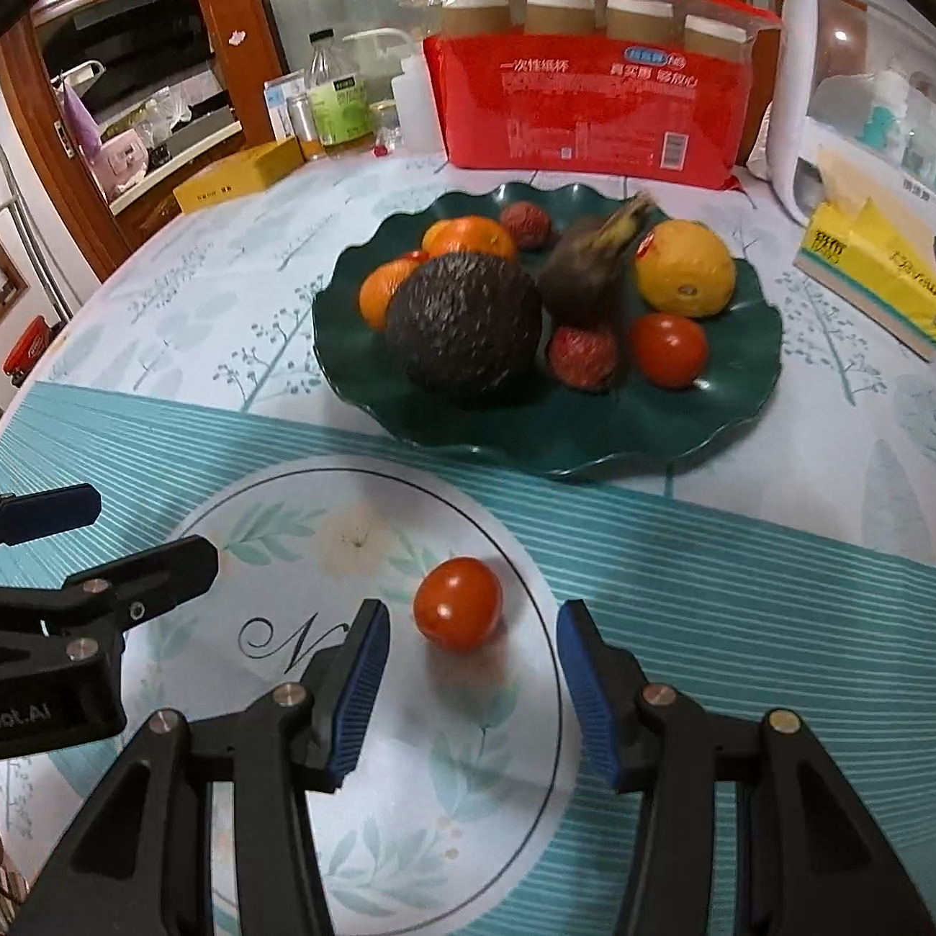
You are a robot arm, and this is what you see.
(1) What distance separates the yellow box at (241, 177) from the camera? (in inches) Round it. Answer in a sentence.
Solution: From the lens, the yellow box at (241, 177) is about 16 in away.
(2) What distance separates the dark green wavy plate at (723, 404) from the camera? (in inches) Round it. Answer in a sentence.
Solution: From the lens, the dark green wavy plate at (723, 404) is about 6 in away.
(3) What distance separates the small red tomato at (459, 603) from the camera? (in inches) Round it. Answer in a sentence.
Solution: From the lens, the small red tomato at (459, 603) is about 5 in away.
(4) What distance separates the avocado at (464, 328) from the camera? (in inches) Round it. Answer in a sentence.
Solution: From the lens, the avocado at (464, 328) is about 6 in away.
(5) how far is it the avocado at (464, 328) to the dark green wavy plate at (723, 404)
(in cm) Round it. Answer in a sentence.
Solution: The distance separating the avocado at (464, 328) and the dark green wavy plate at (723, 404) is roughly 11 cm.
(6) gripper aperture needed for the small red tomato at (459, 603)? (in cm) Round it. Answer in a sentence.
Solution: Edge to edge, the small red tomato at (459, 603) spans 3 cm.
